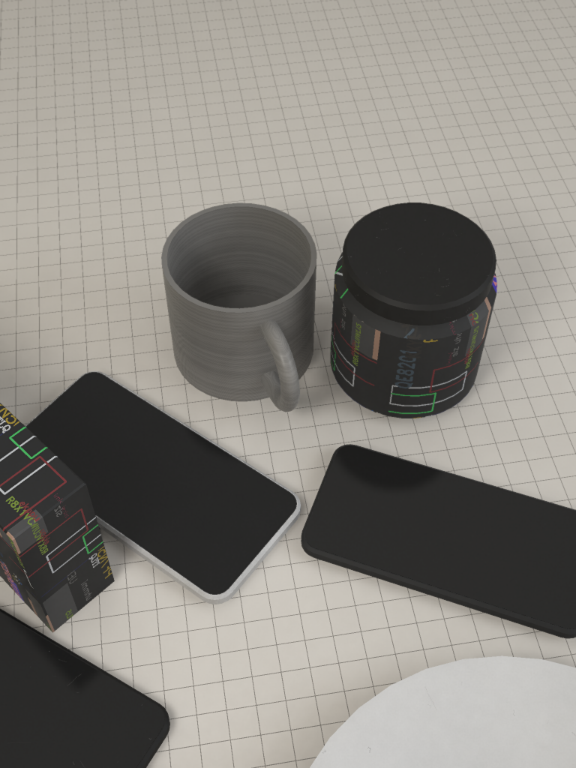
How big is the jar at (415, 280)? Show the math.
Real size ≈ 11.9 cm
Opposite edges: (383, 414), (434, 205)
Apparent size = √((434 − 383)² + (414 − 205)²) = 215 px
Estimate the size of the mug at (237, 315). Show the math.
Real size ≈ 11.3 cm
Opposite edges: (234, 400), (241, 203)
Apparent size = √((241 − 234)² + (400 − 203)²) = 197 px
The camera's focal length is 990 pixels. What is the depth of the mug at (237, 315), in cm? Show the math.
Distance from the camera = focal length × real size / apparent size = 990 × 11.3 / 197 = 56.8 cm
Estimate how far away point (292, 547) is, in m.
0.51
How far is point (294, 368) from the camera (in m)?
0.51
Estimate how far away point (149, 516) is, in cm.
51.6
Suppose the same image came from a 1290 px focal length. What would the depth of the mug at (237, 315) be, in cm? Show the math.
Distance from the camera = focal length × real size / apparent size = 1290 × 11.3 / 197 = 74.0 cm
